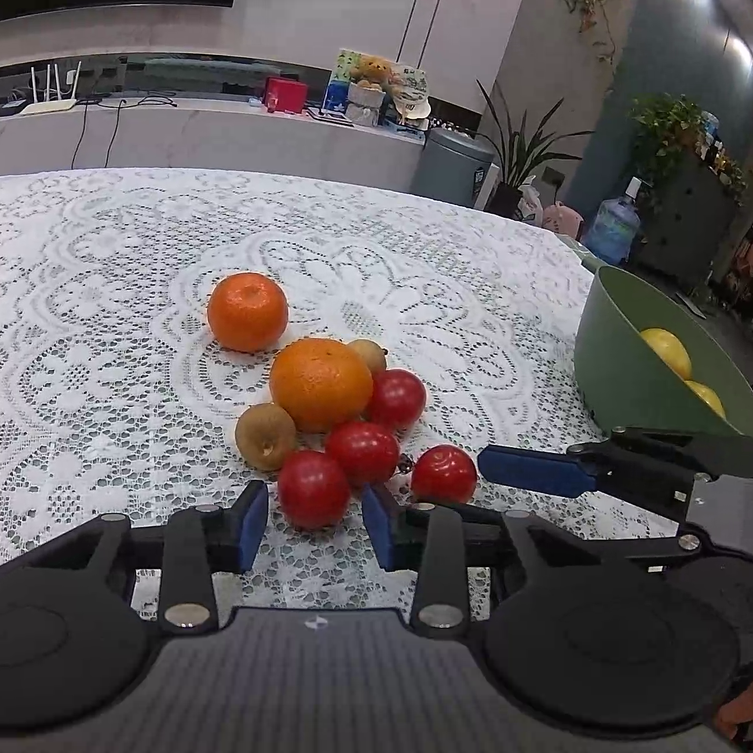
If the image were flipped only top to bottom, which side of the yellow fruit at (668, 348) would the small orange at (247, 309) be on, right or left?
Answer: left
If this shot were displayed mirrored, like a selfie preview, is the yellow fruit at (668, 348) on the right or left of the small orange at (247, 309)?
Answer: left
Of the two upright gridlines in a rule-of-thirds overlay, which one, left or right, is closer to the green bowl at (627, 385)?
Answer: right
